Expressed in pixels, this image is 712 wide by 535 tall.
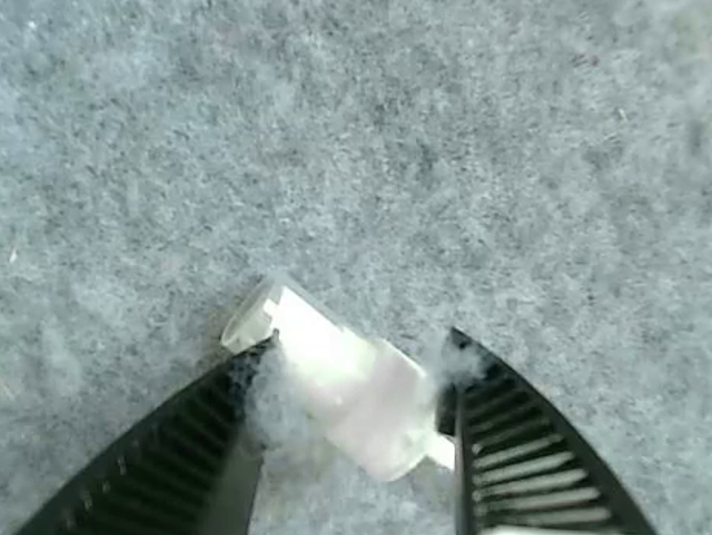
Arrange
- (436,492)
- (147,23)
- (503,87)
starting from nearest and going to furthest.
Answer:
(147,23) < (503,87) < (436,492)

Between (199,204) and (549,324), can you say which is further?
(549,324)

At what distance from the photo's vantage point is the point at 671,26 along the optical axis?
149mm

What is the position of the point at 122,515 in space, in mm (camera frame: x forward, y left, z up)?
(88, 30, -32)

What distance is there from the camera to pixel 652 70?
15.0cm

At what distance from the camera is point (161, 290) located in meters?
0.14

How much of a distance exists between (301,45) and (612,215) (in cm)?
7.7

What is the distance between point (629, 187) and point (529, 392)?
0.07 metres

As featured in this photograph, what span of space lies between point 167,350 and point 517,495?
0.07m

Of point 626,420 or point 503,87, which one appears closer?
point 503,87

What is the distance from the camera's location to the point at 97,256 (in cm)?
13.0

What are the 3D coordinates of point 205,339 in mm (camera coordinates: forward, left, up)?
(140, 31, -15)

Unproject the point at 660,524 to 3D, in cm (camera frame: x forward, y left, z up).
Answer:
(18.2, -7.6, -6.4)

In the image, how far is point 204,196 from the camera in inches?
5.22

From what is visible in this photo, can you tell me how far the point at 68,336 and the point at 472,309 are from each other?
84 millimetres

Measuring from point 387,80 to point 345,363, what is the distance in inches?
2.18

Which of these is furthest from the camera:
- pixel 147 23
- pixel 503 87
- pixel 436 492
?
pixel 436 492

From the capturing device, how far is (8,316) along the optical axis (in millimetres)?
128

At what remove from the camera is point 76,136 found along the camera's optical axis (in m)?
0.12

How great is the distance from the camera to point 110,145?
12.6 centimetres

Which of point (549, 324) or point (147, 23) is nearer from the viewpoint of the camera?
point (147, 23)

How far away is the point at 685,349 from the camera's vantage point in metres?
0.17
